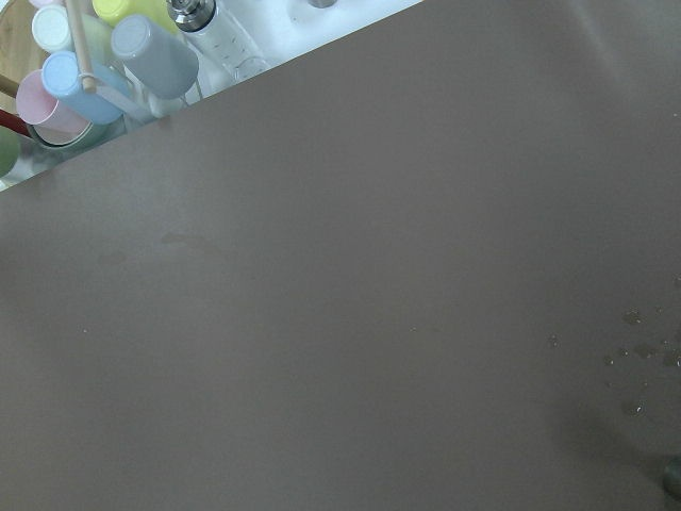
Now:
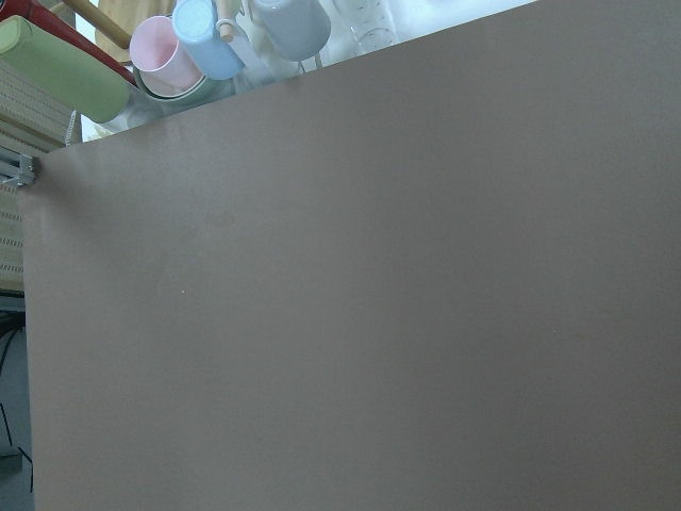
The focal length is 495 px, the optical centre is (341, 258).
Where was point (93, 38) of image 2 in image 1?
out of view
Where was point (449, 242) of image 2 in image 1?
[317, 257]
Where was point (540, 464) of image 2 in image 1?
[412, 453]
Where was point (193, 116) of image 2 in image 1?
[79, 163]
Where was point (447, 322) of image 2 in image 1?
[321, 331]
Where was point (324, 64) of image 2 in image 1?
[205, 96]
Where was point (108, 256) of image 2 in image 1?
[13, 304]
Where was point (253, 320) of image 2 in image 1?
[151, 351]
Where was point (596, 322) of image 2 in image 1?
[449, 316]
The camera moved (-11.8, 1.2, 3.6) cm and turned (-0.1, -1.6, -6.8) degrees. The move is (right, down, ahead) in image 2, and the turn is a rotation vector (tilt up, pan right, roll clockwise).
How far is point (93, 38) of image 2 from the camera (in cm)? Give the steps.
In image 1: out of view, so can't triangulate
Depth ~ 75.1 cm
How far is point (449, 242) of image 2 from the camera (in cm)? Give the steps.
In image 1: (317, 257)
Lens distortion: small
Corrected for the turn = (317, 257) rotated by (0.1, 1.6, 6.8) degrees = (331, 254)
Parallax in x = 331 - 449 = -118 px
Pixels from centre = 331 - 341 = -10 px
Depth = (focal length * move right - pixels from centre * move ahead) / parallax = (495 * (-11.8) - (-10) * 3.6) / (-118) = (-5841 - (-36)) / (-118) = -5805 / (-118) = 49.2 cm
